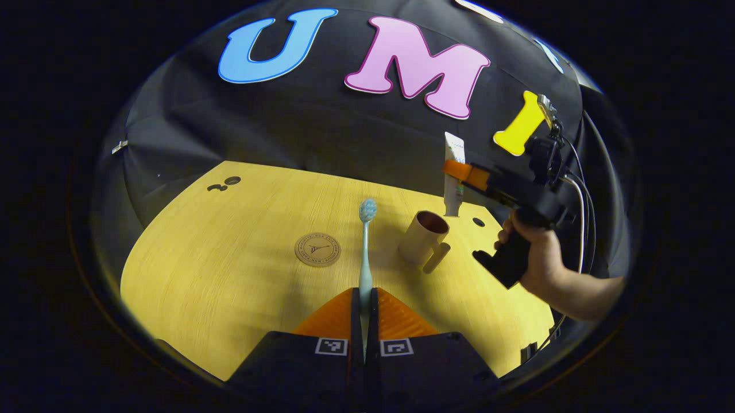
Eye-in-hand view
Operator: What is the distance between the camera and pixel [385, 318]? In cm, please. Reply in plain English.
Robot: Roughly 9 centimeters.
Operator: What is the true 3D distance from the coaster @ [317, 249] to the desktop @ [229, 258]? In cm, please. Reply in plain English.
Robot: Around 17 centimeters.
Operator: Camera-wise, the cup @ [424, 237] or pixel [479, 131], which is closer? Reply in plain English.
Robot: The cup @ [424, 237] is closest.
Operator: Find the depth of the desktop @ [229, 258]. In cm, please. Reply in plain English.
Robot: The desktop @ [229, 258] sits about 26 centimeters away.
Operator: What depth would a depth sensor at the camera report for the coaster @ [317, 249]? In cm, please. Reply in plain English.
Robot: 34 centimeters from the camera.
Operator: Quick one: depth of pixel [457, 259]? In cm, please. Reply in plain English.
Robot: I'd estimate 40 centimeters.
